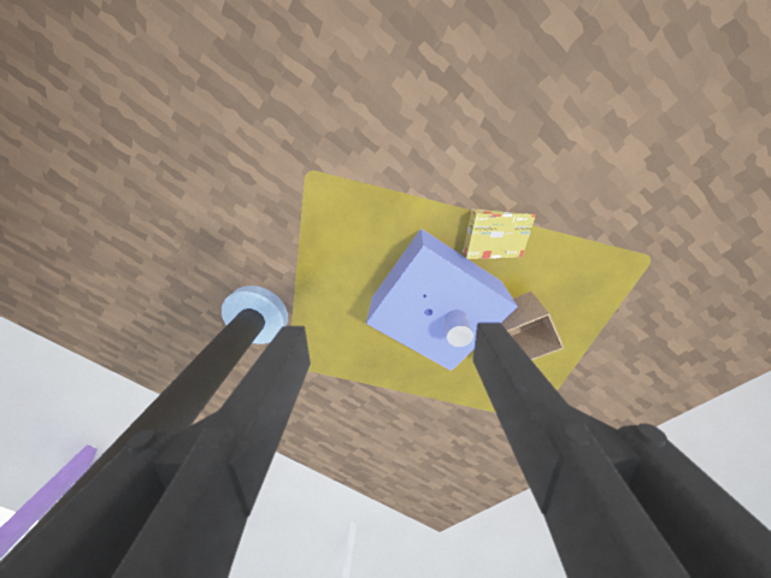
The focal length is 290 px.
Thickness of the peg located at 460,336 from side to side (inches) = 1
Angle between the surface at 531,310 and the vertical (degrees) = 0
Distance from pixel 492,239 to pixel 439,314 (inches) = 4
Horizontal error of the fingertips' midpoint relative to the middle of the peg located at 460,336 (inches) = 5
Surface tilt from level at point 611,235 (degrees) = 0
